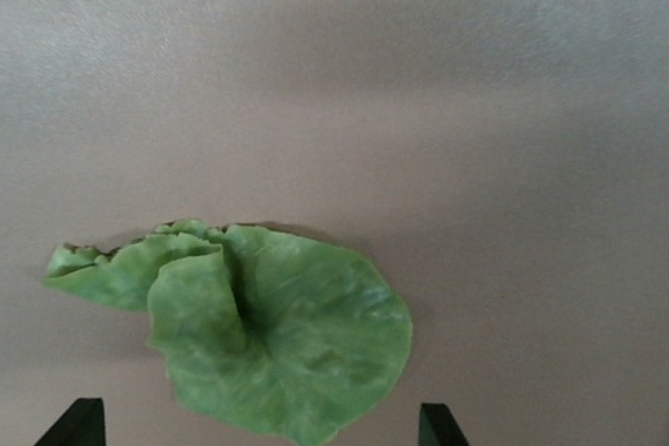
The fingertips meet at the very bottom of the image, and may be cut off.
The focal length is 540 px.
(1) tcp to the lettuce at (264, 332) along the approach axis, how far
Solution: 6.1 cm
